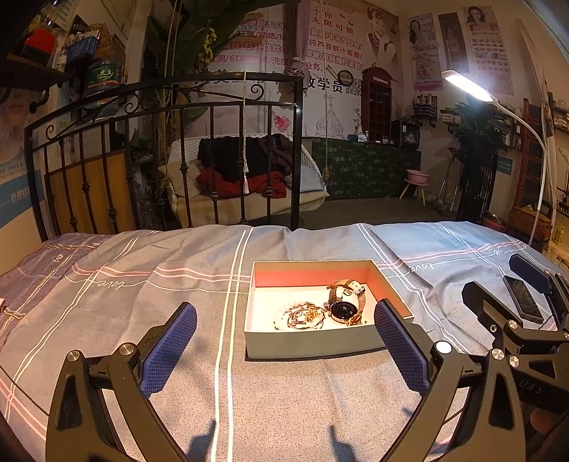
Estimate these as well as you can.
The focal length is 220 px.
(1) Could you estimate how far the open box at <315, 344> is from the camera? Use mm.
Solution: 217
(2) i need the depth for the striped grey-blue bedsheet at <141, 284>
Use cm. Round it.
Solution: 31
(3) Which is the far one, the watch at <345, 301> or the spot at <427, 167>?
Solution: spot at <427, 167>
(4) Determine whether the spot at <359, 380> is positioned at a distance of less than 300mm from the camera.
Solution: yes
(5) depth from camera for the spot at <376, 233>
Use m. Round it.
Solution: 0.54
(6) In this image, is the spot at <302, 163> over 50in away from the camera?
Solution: yes
